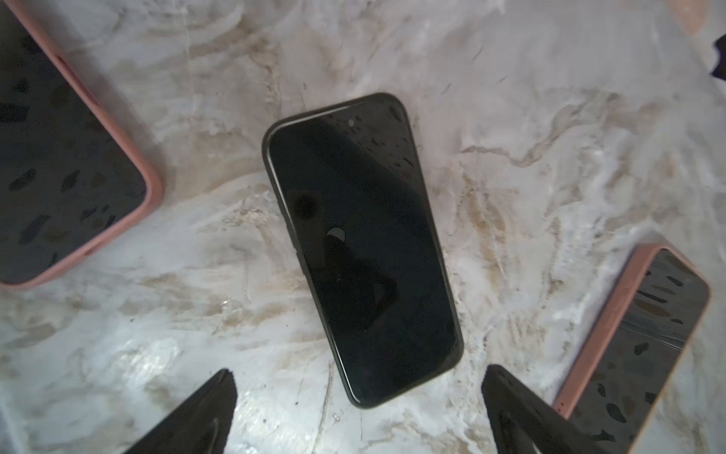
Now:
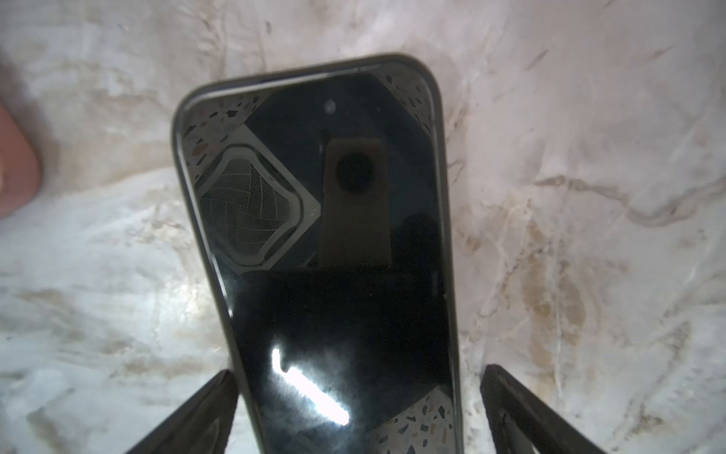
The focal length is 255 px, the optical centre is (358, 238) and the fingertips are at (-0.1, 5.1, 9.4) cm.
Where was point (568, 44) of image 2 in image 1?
[459, 79]
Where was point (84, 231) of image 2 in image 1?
[193, 225]
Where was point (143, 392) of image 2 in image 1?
[238, 341]
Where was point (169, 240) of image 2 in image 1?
[253, 221]
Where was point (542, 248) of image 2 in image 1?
[472, 188]
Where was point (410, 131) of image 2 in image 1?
[393, 130]
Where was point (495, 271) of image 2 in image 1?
[451, 205]
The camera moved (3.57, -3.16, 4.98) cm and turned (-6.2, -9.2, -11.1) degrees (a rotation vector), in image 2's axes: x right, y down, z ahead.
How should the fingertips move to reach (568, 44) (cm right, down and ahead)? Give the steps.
Same point in image 1: (459, 79)
Lens distortion: small
Corrected for the turn = (459, 79) rotated by (6.2, 9.2, 11.1) degrees = (559, 51)
Shift in x = 559 - 568 = -9 px, too small to triangulate
Estimated depth ≈ 7.8 cm
Right of the camera ≈ 6.4 cm
Down from the camera ≈ -5.5 cm
From the fingertips = (right, down, depth) - fingertips = (6.4, -5.5, 7.8) - (-0.1, 5.1, 9.4) = (6.5, -10.6, -1.6) cm
Between the fingers? no
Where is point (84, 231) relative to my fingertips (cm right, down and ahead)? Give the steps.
Same point in image 1: (193, 225)
Lens distortion: small
Corrected for the turn = (193, 225) rotated by (6.2, 9.2, 11.1) degrees = (251, 174)
Shift in x = 251 - 84 = 167 px
Pixels from centre = 251 - 358 = -107 px
Depth = (focal length · move right - pixels from centre · move ahead) / shift = (255 · 3.57 - (-107) · 4.98) / 167 = (910.35 - (-532.86)) / 167 = 1443.21 / 167 = 8.6 cm
Right of the camera = (x - centre x) · depth / focal length = (84 - 358) · 8.6 / 255 = -9.2 cm
Down from the camera = (y - centre y) · depth / focal length = (231 - 238) · 8.6 / 255 = -0.2 cm
From the fingertips = (right, down, depth) - fingertips = (-9.2, -0.2, 8.6) - (-0.1, 5.1, 9.4) = (-9.1, -5.3, -0.8) cm
Between the fingers? no
